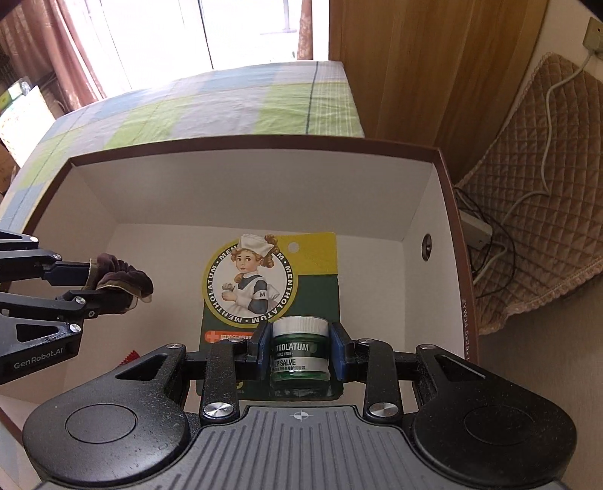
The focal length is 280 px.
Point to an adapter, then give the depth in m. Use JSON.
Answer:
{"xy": [477, 230], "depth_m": 0.583}

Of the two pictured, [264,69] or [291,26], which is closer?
[264,69]

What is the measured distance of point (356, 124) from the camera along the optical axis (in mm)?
367

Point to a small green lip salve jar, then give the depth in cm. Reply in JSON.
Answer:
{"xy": [299, 347], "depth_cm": 12.2}

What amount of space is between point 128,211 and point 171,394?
281 mm

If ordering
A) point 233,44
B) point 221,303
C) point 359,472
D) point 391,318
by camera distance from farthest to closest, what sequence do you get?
point 233,44, point 391,318, point 221,303, point 359,472

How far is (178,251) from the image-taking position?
0.905 ft

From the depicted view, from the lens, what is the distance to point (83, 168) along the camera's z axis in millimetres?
215

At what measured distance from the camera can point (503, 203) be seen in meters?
0.531

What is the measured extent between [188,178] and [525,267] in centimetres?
62.4

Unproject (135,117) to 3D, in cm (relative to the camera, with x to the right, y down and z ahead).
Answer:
(-32.2, -28.2, 43.1)

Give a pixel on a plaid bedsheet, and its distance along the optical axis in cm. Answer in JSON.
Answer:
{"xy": [225, 102], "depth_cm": 41.8}

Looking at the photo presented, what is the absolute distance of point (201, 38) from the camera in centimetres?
114.7

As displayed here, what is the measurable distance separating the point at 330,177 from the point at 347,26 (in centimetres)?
45.5

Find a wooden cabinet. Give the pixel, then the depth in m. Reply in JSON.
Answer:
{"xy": [433, 68], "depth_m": 0.475}

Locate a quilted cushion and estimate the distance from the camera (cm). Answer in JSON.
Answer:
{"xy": [536, 200], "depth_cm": 42.0}

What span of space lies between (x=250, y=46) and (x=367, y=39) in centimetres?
237.9

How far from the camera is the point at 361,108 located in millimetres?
596

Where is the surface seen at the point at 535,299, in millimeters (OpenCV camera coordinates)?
(466, 75, 413)

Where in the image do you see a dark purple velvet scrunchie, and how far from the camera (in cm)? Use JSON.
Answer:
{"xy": [124, 281], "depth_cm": 17.4}

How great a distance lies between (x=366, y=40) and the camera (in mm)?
437

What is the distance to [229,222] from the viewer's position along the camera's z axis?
10.73 inches

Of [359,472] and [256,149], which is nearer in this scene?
[359,472]
